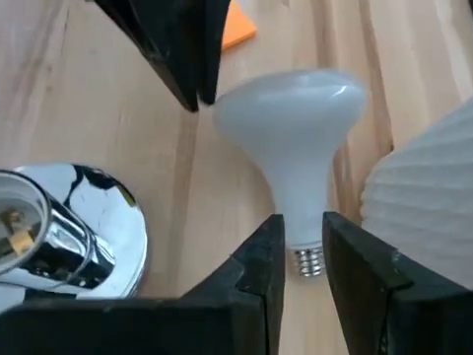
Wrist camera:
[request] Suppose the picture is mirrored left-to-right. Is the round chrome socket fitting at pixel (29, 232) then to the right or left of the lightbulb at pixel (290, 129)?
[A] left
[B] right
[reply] B
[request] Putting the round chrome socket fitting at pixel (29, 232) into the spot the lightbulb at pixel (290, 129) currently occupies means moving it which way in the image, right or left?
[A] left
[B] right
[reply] B
